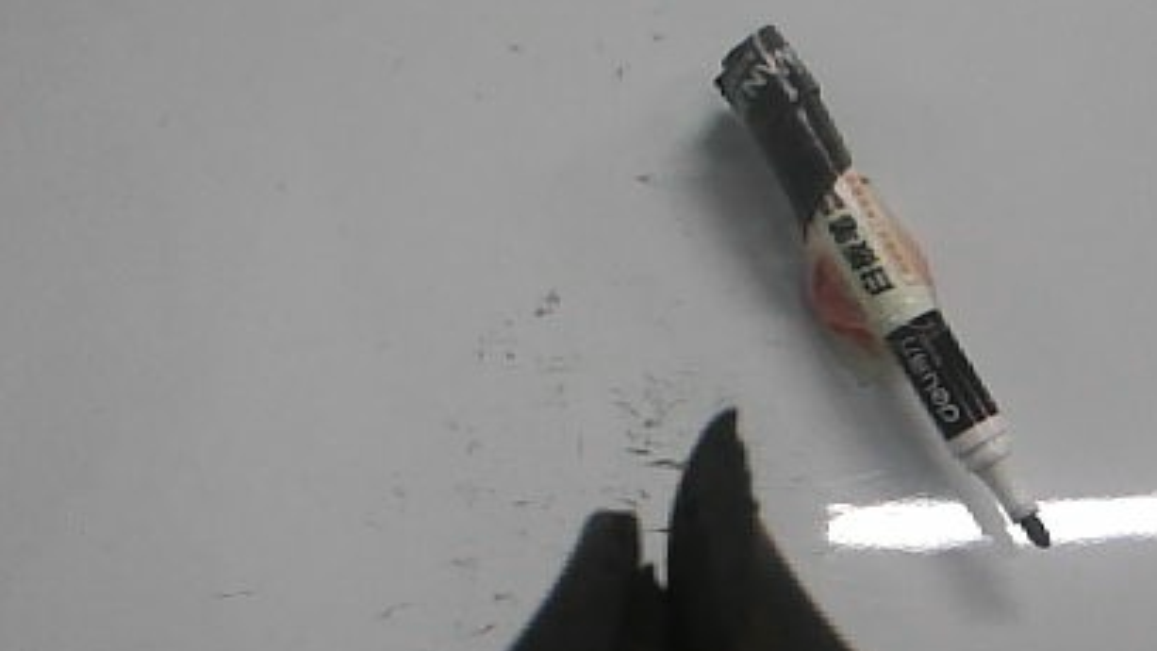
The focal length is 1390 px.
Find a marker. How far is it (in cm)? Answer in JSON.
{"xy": [867, 261], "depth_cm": 32.4}
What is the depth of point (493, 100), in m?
0.36
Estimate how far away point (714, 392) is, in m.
0.34
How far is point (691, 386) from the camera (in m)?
0.34
